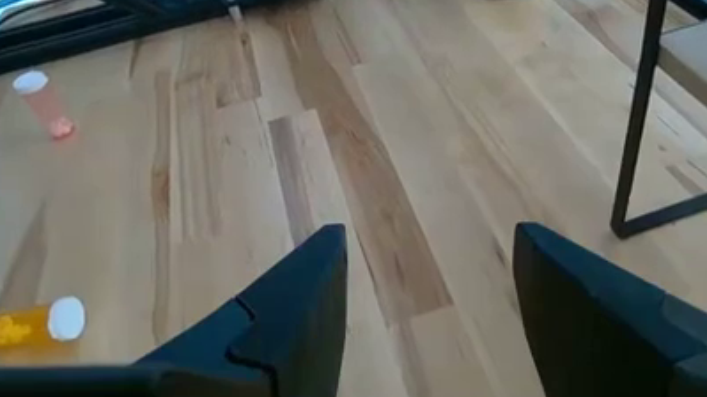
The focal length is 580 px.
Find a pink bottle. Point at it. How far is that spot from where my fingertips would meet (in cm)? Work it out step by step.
Where the fingertips would meet: pixel (440, 246), depth ≈ 10.9 cm
Pink bottle: pixel (32, 87), depth ≈ 49.8 cm
Forward = object depth - fingertip depth = 49.8 - 10.9 = 38.9 cm
Right of the fingertips ≈ -31.8 cm
Down from the fingertips ≈ -7.2 cm
Straight-line distance = sqrt(forward^2 + right^2 + down^2) = sqrt(38.9^2 + (-31.8)^2 + (-7.2)^2) = 50.8 cm
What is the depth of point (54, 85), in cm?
60.4
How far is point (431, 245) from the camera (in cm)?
38.5
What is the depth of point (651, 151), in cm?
41.9
